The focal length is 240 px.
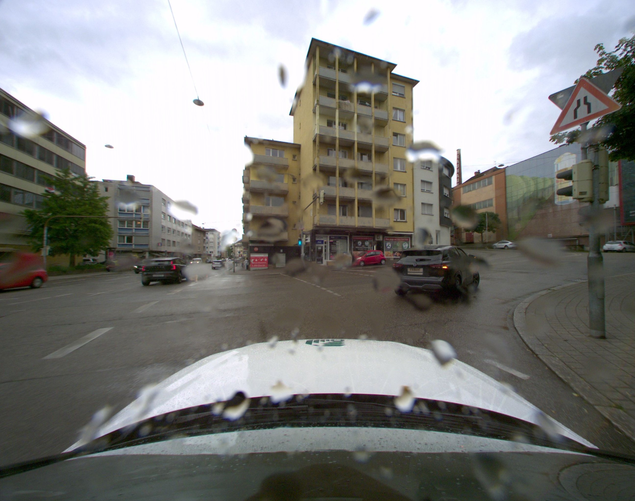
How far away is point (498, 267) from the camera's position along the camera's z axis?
47.9 feet

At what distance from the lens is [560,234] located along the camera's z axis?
42091 mm

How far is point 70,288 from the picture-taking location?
13200 mm

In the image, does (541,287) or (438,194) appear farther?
(438,194)

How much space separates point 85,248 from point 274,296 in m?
32.6

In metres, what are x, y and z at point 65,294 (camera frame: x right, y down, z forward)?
(-11.22, 1.97, 10.41)

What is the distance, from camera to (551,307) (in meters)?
5.48

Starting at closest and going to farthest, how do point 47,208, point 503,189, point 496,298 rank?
point 496,298
point 47,208
point 503,189

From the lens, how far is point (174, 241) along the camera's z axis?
58.7 meters

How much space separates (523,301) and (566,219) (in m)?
51.3

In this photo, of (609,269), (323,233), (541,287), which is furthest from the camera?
(323,233)

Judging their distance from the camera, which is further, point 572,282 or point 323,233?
point 323,233

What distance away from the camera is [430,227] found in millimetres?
29611

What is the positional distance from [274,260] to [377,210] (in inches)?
532

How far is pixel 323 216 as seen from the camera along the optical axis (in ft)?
76.3

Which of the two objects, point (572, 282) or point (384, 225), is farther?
point (384, 225)

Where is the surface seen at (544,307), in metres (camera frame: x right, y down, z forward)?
(5.26, 1.35, 5.61)

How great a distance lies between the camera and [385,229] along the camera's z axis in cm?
2682

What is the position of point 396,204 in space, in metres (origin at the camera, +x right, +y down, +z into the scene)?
(8.58, -5.08, 27.42)

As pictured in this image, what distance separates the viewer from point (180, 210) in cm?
6384

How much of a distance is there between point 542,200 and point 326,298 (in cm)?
5655

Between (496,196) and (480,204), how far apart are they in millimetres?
4592

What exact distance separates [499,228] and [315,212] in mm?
49912
